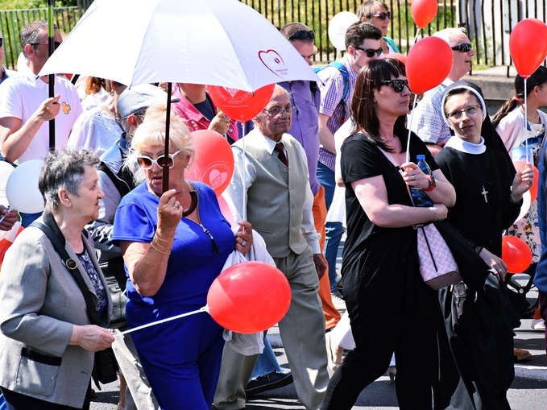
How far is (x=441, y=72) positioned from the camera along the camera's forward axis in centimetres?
1011

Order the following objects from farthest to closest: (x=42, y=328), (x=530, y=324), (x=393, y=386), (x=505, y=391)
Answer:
(x=530, y=324) > (x=393, y=386) > (x=505, y=391) > (x=42, y=328)

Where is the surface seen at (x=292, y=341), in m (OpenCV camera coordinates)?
(0.11, 0.81, 11.07)

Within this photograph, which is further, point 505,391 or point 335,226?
point 335,226

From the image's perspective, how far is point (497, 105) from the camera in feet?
84.3

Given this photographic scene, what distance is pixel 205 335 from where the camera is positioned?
8241mm

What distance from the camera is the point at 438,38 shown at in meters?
10.4

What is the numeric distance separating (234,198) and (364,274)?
5.55 ft

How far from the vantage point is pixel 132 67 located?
7458 millimetres

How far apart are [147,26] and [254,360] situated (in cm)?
396

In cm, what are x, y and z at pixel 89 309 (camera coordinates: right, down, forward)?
(-77, 44, 783)

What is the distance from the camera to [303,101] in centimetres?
1455

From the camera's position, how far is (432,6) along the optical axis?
53.0 ft

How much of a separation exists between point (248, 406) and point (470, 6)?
1823 centimetres

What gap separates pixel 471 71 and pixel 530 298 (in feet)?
38.2

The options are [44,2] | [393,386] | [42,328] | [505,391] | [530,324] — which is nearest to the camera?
[42,328]

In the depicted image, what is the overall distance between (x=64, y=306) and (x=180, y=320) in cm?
60

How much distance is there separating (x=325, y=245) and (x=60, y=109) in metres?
4.98

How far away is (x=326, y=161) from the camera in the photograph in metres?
15.9

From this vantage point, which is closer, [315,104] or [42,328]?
[42,328]

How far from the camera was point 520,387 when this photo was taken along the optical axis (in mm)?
11915

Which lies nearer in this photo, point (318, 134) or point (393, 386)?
point (393, 386)

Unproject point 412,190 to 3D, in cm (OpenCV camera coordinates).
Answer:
(70, -7, 945)
